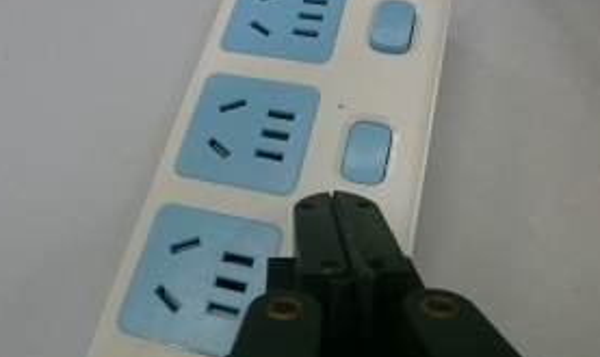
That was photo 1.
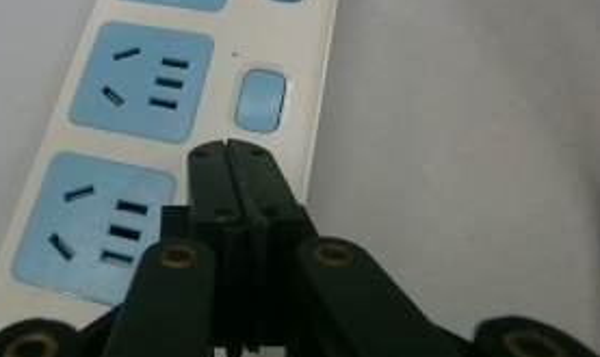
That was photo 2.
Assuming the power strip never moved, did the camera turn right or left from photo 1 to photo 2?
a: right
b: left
a
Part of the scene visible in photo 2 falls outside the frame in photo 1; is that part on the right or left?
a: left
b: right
b
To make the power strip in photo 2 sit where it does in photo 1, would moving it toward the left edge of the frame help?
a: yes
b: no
b
